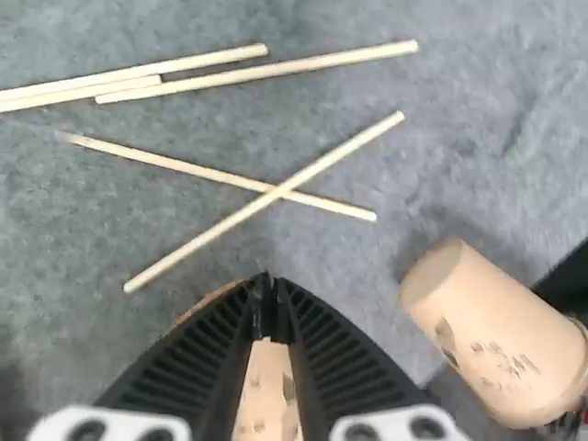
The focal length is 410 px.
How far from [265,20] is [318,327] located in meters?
0.208

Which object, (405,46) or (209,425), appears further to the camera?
(405,46)

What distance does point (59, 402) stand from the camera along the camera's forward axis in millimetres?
248

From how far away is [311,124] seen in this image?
259 mm

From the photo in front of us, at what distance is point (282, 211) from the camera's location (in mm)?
260

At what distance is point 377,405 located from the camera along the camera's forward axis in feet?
0.272

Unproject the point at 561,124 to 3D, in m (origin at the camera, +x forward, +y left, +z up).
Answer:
(0.279, -0.173, 0.065)

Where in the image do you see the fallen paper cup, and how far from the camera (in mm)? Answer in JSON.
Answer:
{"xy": [491, 348], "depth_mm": 219}

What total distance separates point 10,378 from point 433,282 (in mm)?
254

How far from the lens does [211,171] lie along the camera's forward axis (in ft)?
0.820

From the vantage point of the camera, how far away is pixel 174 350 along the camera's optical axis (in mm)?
95

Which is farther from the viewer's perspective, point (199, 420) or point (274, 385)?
point (274, 385)

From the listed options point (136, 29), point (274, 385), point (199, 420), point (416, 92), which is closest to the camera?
point (199, 420)

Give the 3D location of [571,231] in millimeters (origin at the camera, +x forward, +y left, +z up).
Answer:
(286, -184, -7)

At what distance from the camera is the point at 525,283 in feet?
0.933

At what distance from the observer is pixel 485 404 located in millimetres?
240

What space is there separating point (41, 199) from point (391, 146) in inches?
8.40

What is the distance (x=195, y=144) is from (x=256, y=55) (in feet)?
0.215
